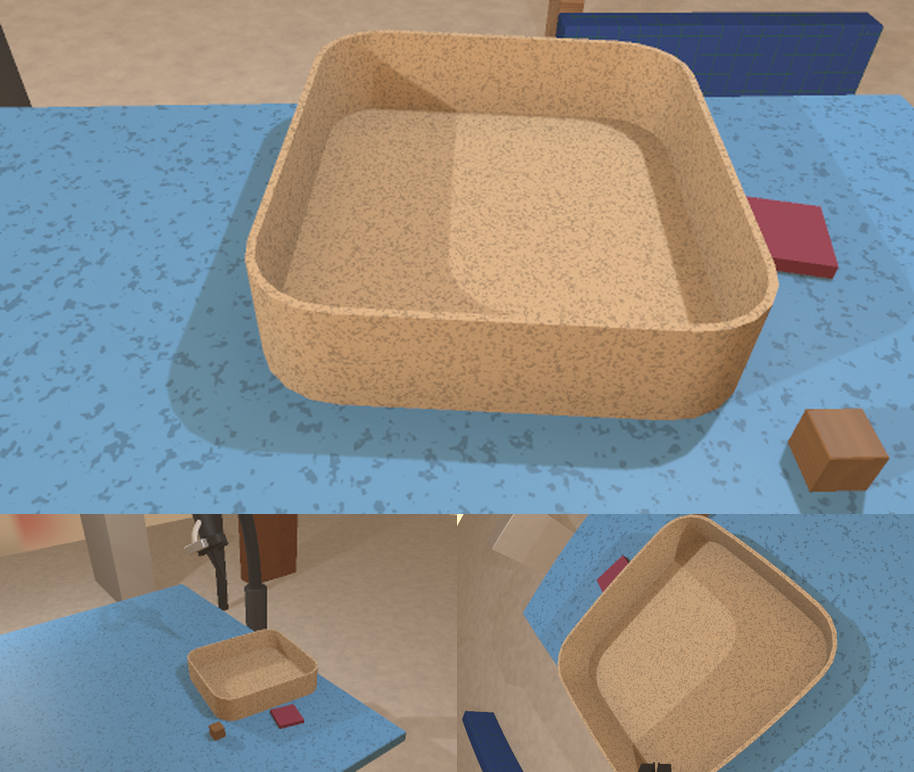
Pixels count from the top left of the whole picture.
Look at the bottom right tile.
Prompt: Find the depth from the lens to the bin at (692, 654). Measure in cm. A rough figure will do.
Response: 37 cm.

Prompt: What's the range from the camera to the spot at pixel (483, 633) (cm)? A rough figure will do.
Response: 189 cm.

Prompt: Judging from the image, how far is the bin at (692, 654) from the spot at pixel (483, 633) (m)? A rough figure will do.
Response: 2.24 m.

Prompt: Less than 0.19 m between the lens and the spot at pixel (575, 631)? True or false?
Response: False.

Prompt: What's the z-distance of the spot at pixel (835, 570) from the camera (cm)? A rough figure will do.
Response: 32 cm.

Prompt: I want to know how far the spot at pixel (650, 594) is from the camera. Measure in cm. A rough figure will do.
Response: 41 cm.

